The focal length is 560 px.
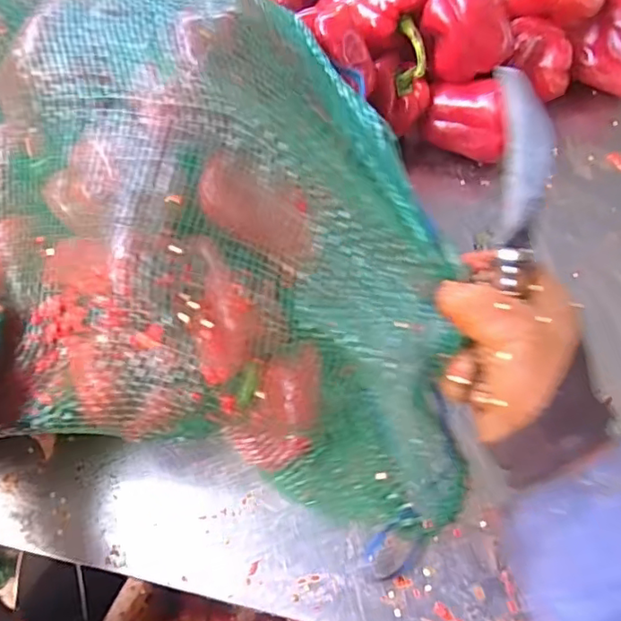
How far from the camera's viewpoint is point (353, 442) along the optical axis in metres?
0.42

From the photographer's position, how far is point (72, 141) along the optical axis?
15.33 inches

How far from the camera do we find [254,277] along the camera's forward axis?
36.4 cm

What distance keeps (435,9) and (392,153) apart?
0.23 m

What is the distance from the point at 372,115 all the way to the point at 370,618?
1.212 feet

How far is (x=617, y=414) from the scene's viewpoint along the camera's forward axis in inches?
19.43

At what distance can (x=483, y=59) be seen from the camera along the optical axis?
546 mm

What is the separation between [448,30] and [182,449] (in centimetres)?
45.7

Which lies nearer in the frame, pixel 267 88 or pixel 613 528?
pixel 613 528

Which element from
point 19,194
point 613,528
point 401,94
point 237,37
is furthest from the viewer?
point 401,94

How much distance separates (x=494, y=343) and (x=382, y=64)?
35.2 centimetres

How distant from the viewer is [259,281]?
36.3 centimetres

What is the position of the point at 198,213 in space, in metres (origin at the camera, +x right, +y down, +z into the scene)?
(-0.074, -0.064, 0.368)

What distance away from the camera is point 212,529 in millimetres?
439

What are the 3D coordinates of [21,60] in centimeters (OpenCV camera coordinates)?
(-20.4, -17.7, 39.1)

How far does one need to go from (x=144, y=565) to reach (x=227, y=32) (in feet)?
1.26

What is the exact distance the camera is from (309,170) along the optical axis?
14.43 inches

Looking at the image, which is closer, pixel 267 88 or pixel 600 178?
pixel 267 88

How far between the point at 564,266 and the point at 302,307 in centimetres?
32.2

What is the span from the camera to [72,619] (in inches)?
19.99

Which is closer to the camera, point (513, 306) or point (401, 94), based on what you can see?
point (513, 306)

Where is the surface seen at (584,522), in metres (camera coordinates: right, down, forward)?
(0.152, 0.117, 0.312)

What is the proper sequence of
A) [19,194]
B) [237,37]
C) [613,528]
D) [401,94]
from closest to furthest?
[613,528], [237,37], [19,194], [401,94]
